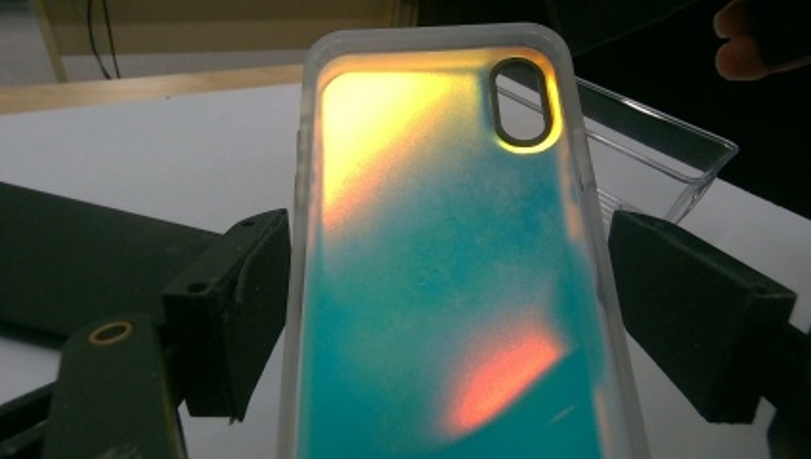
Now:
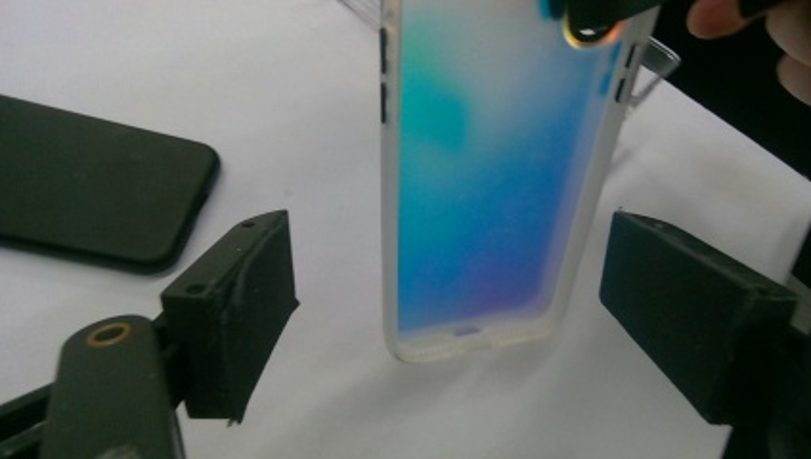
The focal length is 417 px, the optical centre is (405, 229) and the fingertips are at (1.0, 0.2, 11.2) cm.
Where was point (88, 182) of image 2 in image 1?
[116, 273]
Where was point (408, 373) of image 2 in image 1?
out of view
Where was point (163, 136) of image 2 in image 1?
[200, 231]
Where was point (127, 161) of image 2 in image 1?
[159, 254]
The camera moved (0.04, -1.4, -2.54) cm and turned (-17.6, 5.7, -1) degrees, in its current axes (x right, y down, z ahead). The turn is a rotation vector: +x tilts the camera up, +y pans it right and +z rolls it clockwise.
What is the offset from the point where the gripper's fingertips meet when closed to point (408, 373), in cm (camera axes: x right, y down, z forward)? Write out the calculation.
Same point in image 1: out of view, so can't triangulate
Estimated depth ≈ 19.1 cm
Right of the camera = (x - centre x) * depth / focal length = (408 - 405) * 19.1 / 417 = 0.1 cm
Down from the camera = (y - centre y) * depth / focal length = (373 - 229) * 19.1 / 417 = 6.6 cm
From the fingertips = (right, down, depth) - fingertips = (0.1, 6.6, 19.1) - (1.0, 0.2, 11.2) = (-0.9, 6.4, 7.9) cm
Is that point where the fingertips would close? no
